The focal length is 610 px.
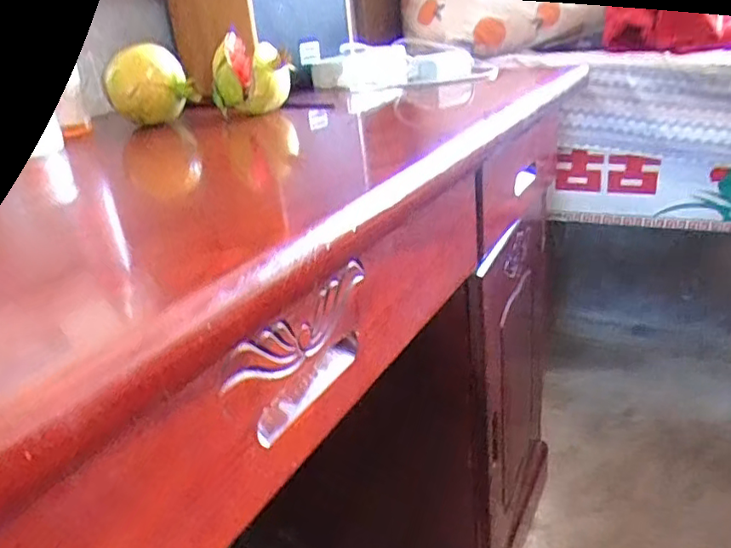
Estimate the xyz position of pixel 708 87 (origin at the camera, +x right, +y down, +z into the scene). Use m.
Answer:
(0.496, -0.270, 0.868)

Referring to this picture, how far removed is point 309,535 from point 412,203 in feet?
2.298

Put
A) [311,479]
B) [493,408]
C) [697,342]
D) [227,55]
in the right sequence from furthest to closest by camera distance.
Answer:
1. [697,342]
2. [311,479]
3. [493,408]
4. [227,55]

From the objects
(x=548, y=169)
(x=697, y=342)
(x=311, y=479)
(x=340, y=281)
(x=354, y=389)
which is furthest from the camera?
(x=697, y=342)

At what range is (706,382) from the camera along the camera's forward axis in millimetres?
1286

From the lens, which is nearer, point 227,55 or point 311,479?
point 227,55

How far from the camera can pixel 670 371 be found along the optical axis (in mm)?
1354

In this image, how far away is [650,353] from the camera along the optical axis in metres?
1.396

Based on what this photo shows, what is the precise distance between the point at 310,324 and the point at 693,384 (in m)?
1.248

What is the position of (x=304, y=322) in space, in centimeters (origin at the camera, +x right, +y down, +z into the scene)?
(-3.3, 2.7, 33.6)

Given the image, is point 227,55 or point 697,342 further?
point 697,342

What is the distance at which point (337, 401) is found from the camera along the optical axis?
38.2cm

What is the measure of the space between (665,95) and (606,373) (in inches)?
26.30

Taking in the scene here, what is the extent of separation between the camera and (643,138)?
0.947 meters

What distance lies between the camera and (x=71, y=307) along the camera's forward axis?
0.687 metres

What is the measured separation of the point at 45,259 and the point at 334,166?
0.400m

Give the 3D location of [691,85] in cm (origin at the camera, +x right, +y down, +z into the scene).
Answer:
(47.7, -27.6, 87.9)

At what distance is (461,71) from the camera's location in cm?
76.9

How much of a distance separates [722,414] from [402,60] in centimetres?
94.5

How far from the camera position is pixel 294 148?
639 millimetres

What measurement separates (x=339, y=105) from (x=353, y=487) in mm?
528

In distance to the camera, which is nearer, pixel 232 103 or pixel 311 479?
pixel 232 103

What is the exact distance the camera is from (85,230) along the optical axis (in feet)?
2.099
